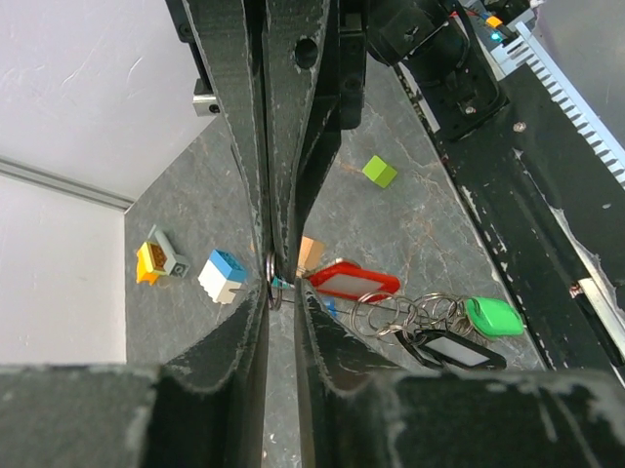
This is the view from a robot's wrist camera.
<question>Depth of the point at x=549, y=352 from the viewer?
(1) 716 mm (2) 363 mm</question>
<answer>(2) 363 mm</answer>
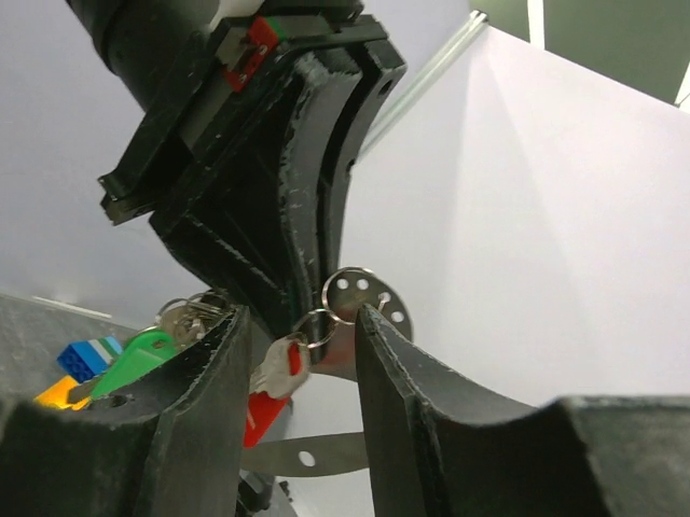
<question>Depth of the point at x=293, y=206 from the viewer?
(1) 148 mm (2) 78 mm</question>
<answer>(1) 148 mm</answer>
